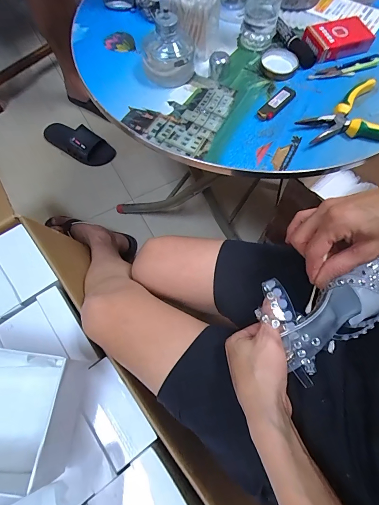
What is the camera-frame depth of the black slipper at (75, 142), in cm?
96.2
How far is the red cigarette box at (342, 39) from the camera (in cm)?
45.3
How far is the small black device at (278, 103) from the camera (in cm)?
41.2
